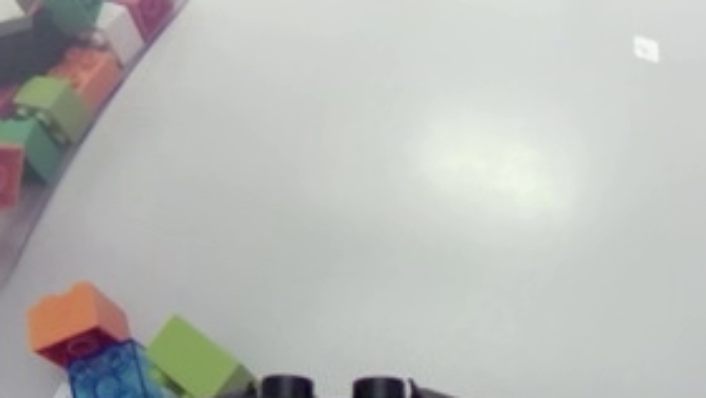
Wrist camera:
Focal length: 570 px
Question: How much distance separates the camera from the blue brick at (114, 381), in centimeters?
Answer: About 19.3 centimeters.

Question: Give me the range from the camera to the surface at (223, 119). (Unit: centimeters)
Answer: About 28.0 centimeters.

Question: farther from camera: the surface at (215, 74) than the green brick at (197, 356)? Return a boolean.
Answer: True

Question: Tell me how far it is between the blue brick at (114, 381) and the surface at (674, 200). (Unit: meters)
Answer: About 0.250 meters.

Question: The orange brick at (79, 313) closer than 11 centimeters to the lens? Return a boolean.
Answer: False

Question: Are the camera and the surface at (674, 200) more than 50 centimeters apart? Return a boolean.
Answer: False

